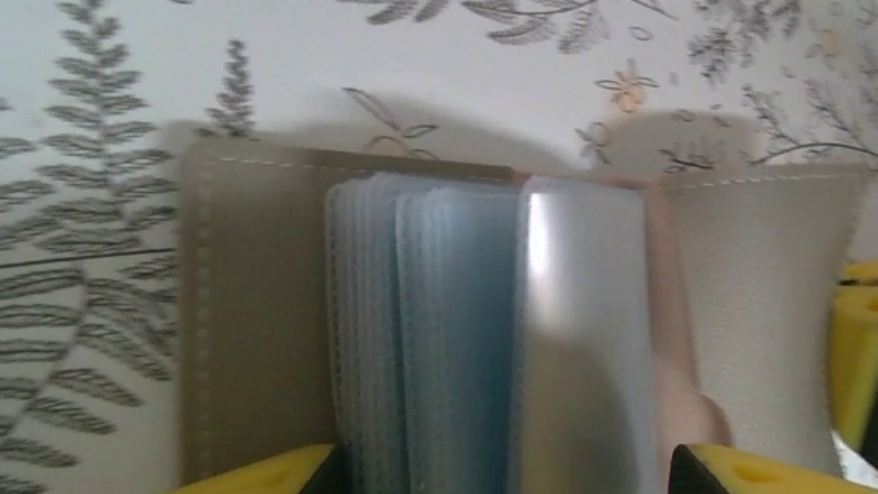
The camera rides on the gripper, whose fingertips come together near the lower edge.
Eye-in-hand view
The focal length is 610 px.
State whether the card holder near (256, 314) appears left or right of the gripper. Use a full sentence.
In the photo, the card holder near (256, 314) is found to the left of the gripper.
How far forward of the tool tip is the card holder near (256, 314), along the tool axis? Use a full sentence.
In the gripper's forward direction, the gap from the tips to the card holder near (256, 314) measures 1.3 centimeters.
